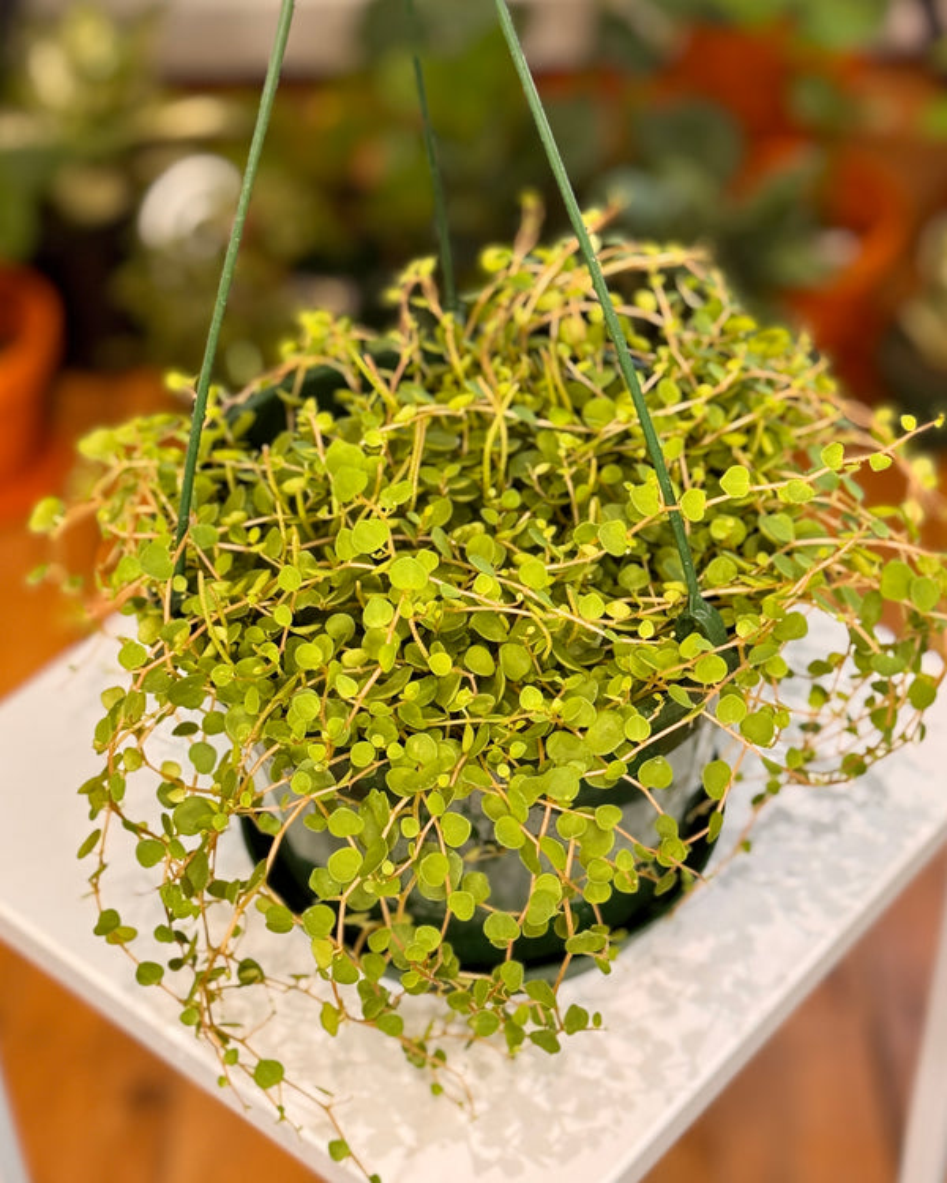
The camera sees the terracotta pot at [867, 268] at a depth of 117.0cm.
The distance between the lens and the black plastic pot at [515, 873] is 59.1cm.
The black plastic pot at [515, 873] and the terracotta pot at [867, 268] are 67.0cm apart.
